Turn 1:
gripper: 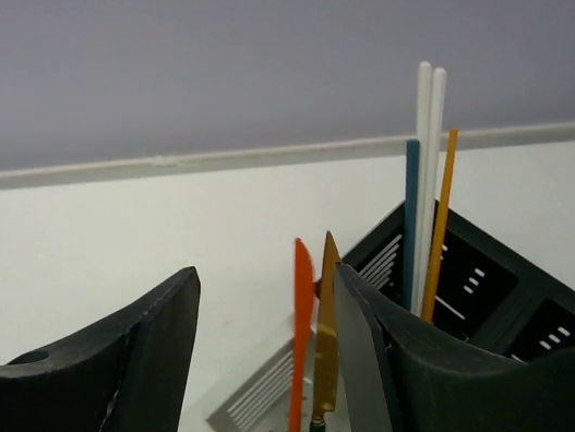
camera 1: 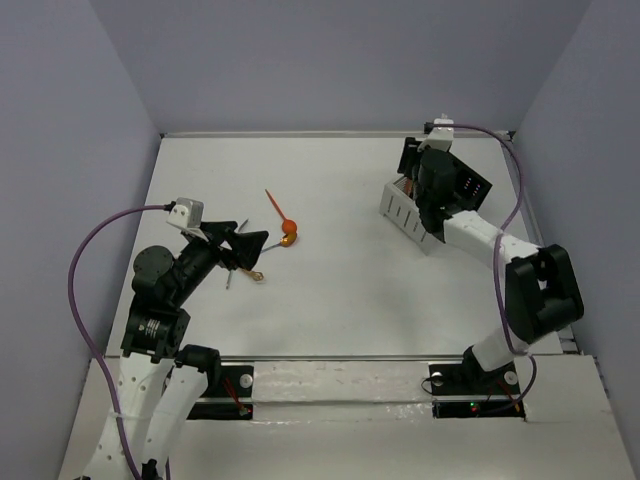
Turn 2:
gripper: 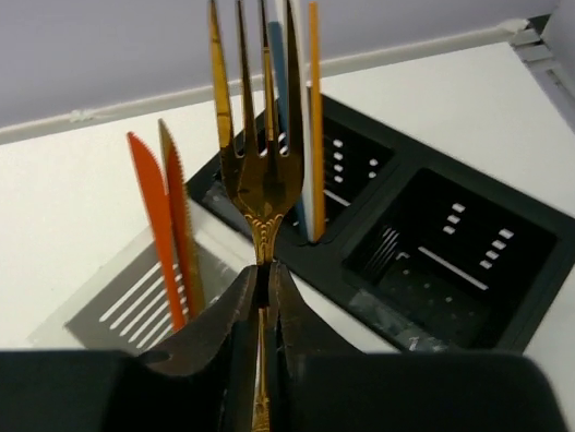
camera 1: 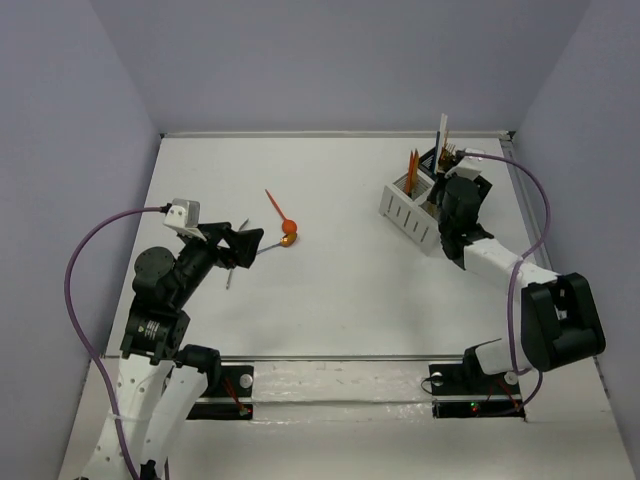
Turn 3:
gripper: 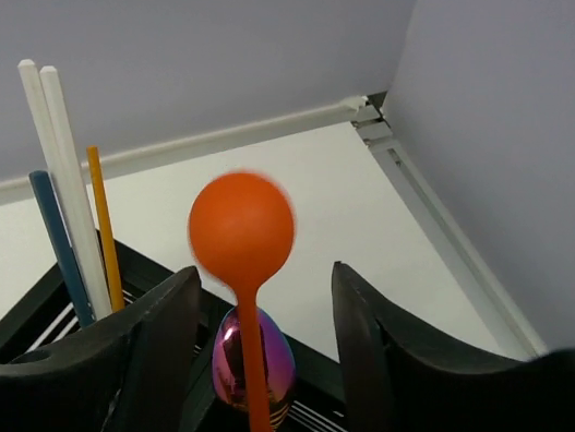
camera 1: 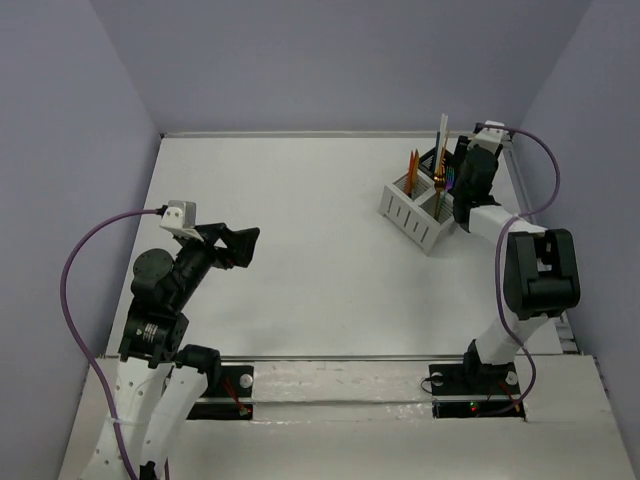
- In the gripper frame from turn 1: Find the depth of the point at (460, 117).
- about 49.9 cm
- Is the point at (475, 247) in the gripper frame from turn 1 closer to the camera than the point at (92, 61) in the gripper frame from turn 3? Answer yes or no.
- yes
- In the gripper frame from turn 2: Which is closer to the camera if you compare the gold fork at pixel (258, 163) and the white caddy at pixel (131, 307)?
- the gold fork
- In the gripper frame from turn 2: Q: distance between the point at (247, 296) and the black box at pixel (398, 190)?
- about 13.9 cm
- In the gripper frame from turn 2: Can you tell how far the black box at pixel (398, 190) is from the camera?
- about 22.7 cm
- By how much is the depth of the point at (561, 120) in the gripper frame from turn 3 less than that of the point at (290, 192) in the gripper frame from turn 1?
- 15.7 cm
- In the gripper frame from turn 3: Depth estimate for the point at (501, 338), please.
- about 35.2 cm
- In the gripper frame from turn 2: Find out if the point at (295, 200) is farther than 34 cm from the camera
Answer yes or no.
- no
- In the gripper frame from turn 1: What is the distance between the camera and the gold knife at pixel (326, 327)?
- about 22.9 cm
